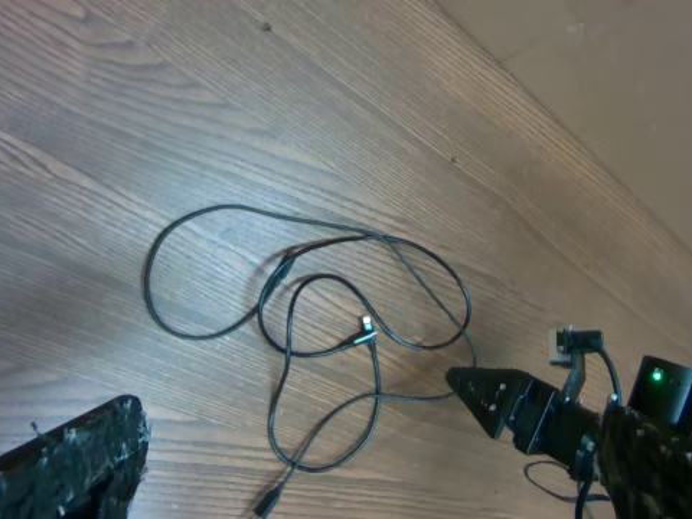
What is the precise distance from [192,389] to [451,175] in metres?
0.383

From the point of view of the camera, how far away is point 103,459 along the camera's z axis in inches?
3.23

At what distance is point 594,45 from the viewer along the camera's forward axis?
1.707 feet

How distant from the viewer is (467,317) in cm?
59.9

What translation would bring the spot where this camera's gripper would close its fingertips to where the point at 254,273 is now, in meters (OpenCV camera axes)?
(-0.097, -0.020, 0.382)

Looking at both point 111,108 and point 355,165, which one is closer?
point 111,108

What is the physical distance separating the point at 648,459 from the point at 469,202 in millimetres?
541

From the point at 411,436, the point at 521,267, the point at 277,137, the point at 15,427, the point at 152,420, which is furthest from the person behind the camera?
the point at 521,267

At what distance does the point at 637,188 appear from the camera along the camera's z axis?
0.732 metres

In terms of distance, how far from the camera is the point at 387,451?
55.2 centimetres

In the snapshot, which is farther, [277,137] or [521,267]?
[521,267]

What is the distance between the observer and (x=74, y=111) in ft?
1.333

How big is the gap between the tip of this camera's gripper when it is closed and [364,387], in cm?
45.4

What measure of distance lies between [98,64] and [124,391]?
28.4 cm

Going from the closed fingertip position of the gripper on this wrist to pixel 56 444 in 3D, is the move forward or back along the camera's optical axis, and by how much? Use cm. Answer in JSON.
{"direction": "back", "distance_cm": 2.0}

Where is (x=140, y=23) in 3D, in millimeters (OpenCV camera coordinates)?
(-181, -208, 425)

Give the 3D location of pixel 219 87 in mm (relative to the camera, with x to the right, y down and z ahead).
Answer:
(-120, -165, 457)

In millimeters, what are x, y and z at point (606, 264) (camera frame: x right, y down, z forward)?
(420, 8, 725)

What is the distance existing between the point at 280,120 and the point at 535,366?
0.485 metres

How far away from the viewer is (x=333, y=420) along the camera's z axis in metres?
0.520

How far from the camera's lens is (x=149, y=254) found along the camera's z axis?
434 millimetres

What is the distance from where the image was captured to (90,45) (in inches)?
16.14

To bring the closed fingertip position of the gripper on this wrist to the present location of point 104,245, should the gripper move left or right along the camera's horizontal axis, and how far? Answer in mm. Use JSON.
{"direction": "left", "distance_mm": 214}

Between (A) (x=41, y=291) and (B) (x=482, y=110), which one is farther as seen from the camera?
(B) (x=482, y=110)

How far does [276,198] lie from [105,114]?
16.3 centimetres

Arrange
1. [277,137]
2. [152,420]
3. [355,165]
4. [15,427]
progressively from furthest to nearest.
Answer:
[355,165] > [277,137] > [152,420] > [15,427]

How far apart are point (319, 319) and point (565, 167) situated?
441 mm
